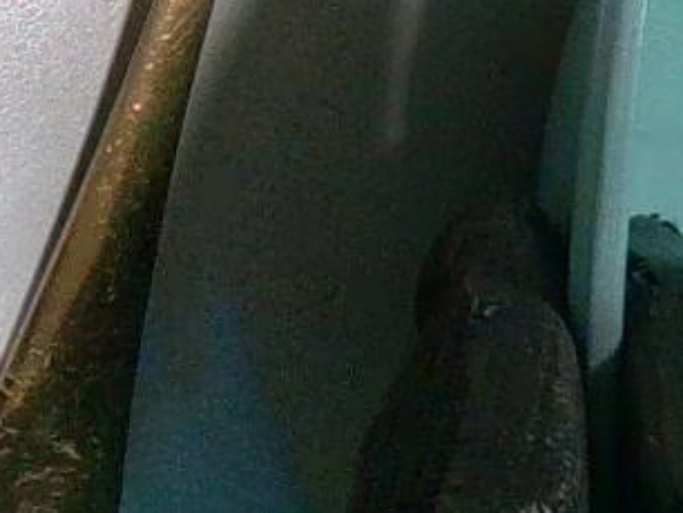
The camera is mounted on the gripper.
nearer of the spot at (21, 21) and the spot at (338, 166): The spot at (21, 21).
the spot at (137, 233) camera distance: 0.095m.
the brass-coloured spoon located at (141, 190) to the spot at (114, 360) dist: 0.017m.
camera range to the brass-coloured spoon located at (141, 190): 0.095m.
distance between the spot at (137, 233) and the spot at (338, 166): 0.031m.
